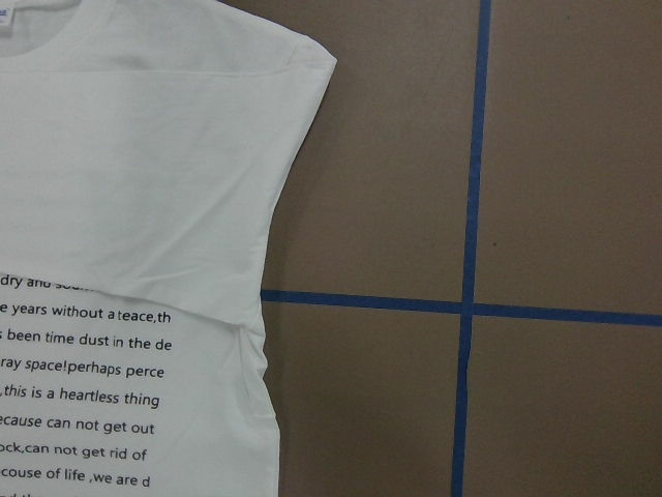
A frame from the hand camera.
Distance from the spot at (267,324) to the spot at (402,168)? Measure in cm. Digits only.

17.8

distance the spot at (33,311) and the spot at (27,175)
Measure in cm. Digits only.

11.6

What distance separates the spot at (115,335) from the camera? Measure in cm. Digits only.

40.0

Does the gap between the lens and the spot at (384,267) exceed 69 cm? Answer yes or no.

no

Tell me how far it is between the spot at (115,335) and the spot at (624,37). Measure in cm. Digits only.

51.5

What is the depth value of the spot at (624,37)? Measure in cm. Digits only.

42.6

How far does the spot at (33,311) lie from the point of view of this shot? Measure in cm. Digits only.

40.0

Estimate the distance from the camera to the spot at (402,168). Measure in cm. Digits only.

41.5

